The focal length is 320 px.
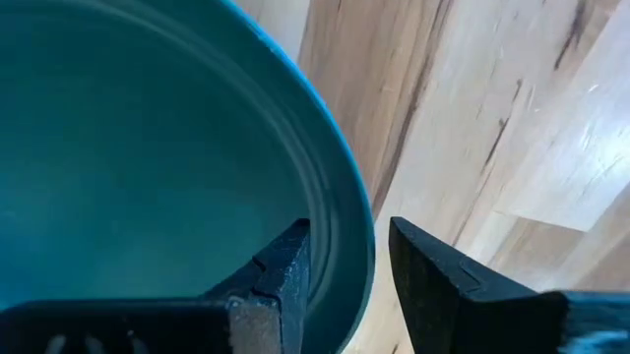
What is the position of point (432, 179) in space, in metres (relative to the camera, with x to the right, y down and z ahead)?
(0.044, 0.001, 0.124)

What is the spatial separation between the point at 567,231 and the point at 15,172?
8.85 inches

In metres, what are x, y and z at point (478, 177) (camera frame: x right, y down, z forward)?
(0.061, 0.000, 0.124)

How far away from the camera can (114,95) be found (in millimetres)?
108

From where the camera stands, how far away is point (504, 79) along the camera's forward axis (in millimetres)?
106

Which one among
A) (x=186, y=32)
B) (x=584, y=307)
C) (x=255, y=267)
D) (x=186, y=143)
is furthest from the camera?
(x=186, y=143)

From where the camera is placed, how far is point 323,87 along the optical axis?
0.11 meters

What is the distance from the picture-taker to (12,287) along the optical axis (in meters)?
0.14

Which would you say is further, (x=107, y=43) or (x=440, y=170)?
(x=440, y=170)

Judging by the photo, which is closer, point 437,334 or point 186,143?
point 437,334

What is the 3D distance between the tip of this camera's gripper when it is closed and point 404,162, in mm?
34

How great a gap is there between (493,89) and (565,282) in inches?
4.19

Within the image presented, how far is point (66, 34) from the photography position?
3.85 inches

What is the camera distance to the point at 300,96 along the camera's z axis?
98mm

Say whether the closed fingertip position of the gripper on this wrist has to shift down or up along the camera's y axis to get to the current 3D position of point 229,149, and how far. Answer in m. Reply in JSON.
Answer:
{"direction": "up", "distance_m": 0.028}

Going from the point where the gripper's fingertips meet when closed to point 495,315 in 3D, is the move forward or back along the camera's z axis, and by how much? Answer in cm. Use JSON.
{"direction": "back", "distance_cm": 5.8}

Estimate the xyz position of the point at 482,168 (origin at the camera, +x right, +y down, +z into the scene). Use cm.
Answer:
(6.2, -0.3, 12.2)

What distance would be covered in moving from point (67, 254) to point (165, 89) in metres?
0.09

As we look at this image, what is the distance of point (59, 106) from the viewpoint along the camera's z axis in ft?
0.36

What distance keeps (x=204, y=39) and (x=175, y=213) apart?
0.07 metres

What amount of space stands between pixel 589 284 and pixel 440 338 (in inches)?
5.10

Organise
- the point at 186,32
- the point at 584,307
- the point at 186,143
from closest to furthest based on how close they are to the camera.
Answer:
the point at 584,307 < the point at 186,32 < the point at 186,143

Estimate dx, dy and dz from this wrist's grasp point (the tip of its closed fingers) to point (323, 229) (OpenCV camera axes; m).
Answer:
(-0.010, 0.001, 0.010)

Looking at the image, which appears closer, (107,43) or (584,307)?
(584,307)

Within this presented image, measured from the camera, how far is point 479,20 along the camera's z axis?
98mm

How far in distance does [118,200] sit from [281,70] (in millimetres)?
89

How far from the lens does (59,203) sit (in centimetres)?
12.9
